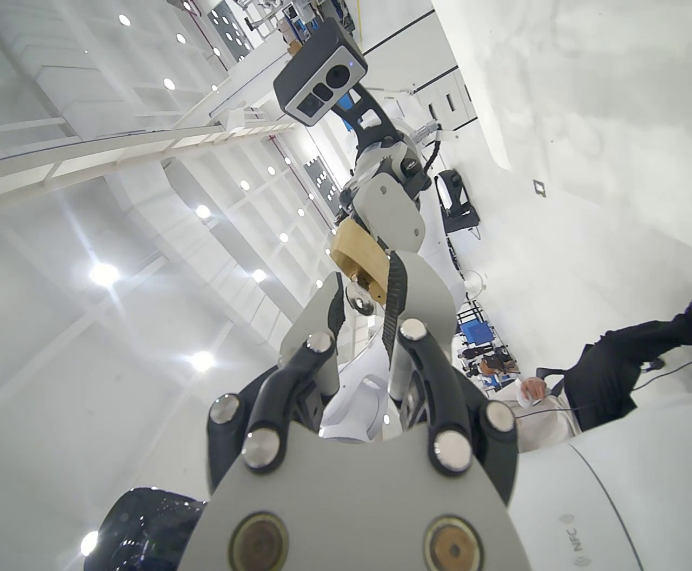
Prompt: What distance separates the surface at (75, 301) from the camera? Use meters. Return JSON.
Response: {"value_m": 2.22}

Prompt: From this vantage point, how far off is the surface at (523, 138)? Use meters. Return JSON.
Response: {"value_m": 0.35}

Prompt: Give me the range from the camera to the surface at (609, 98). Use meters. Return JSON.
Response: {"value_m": 0.19}

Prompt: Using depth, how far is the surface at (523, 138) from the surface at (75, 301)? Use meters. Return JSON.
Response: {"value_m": 3.42}

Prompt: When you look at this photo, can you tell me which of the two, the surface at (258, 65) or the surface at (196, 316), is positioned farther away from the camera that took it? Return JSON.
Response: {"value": "surface at (258, 65)"}

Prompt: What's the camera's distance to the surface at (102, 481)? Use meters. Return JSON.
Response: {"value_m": 1.91}

